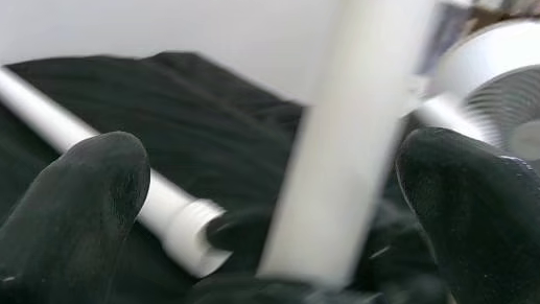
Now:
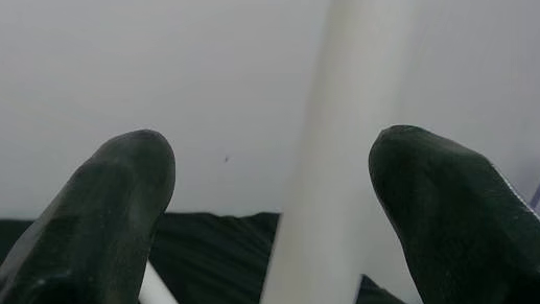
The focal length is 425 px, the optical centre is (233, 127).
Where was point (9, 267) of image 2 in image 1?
on the gripper
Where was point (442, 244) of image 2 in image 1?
on the gripper
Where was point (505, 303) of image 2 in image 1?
on the gripper
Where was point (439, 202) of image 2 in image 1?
on the gripper
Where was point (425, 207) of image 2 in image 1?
on the gripper
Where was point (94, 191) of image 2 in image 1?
on the gripper
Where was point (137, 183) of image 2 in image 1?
on the gripper
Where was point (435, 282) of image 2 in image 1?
on the gripper
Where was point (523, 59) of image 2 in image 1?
out of view
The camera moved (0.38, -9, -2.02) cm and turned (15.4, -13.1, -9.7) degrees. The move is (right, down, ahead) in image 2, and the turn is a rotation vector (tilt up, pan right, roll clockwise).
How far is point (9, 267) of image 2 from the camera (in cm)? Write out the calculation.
Match in image 1: it moves with the camera, so can't triangulate
Depth by eye ≈ 5.9 cm
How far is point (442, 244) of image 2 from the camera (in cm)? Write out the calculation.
Match in image 1: it moves with the camera, so can't triangulate
Depth by eye ≈ 7.2 cm
